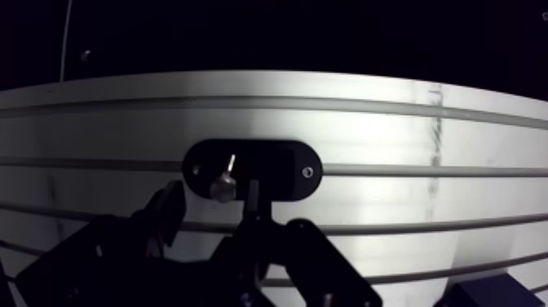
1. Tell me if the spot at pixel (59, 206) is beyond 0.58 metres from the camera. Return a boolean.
false
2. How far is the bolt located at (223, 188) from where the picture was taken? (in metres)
about 0.186 metres
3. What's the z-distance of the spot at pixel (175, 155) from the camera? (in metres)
about 0.237 metres
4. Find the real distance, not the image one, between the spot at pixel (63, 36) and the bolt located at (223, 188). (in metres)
about 0.209 metres
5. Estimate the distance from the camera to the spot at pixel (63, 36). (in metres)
about 0.221 metres
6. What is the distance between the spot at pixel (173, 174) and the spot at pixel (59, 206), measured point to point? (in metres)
about 0.128 metres
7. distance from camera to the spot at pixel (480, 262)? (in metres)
about 0.250 metres
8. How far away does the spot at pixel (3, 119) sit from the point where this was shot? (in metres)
about 0.234 metres
